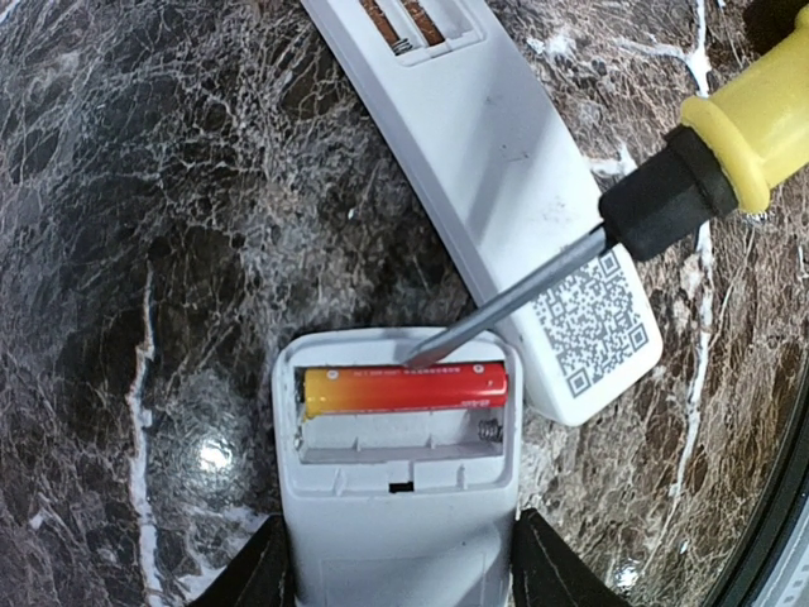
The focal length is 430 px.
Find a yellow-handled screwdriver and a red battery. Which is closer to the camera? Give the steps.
Yellow-handled screwdriver: at (740, 139), depth ≈ 3.9 cm
Red battery: at (335, 391), depth ≈ 8.8 cm
Comparison: 3.9 < 8.8
Answer: yellow-handled screwdriver
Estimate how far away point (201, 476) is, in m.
0.097
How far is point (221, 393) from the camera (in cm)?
9.8
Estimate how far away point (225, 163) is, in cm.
9.7
